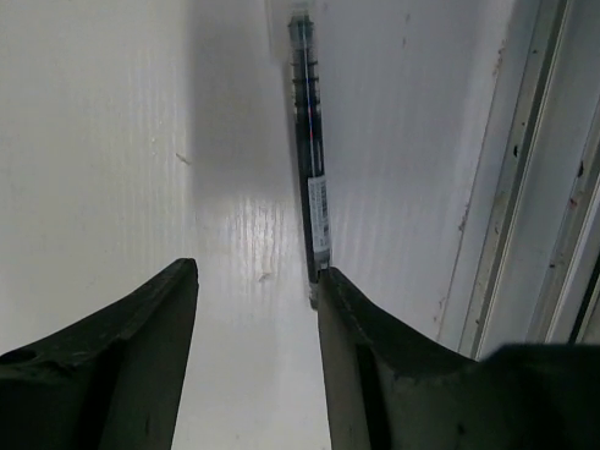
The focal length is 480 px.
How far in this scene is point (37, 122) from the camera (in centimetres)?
17.4

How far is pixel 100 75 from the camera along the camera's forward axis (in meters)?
0.166

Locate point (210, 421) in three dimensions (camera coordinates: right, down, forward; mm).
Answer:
(-44, 96, 234)

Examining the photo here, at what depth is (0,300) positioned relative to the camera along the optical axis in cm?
20.7

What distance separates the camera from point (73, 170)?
0.181 metres

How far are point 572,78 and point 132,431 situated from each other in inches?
6.81

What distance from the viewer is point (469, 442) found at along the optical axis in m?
0.042

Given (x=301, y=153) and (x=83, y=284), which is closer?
(x=301, y=153)

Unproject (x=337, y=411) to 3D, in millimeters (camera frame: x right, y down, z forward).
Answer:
(8, 39, 101)

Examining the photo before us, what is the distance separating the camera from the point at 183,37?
16.1 centimetres

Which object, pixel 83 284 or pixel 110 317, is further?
pixel 83 284

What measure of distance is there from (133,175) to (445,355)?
0.140 m

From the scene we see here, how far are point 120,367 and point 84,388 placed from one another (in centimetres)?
1.4

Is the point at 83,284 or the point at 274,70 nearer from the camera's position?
the point at 274,70

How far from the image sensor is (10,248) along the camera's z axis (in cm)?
19.6

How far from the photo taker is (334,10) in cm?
15.7

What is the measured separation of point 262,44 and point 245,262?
85 millimetres

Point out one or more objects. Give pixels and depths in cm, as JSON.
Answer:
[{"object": "dark pen", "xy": [307, 142], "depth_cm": 16.9}, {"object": "metal rail", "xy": [543, 166], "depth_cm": 18.1}]
